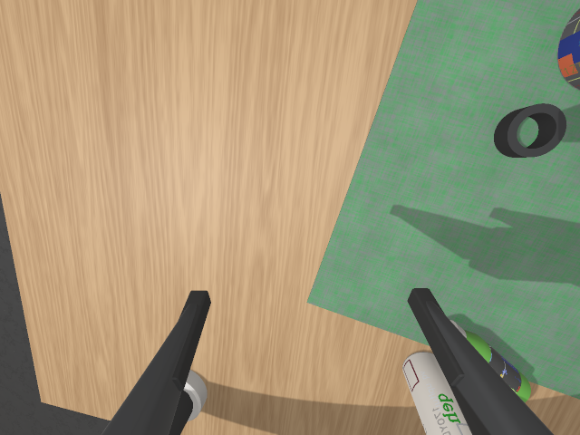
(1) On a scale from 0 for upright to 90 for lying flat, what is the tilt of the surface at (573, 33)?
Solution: approximately 0 deg
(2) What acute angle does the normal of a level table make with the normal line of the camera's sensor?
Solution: approximately 16 deg
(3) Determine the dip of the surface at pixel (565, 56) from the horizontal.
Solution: approximately 90 deg
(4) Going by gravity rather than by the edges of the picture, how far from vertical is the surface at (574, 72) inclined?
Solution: approximately 0 deg
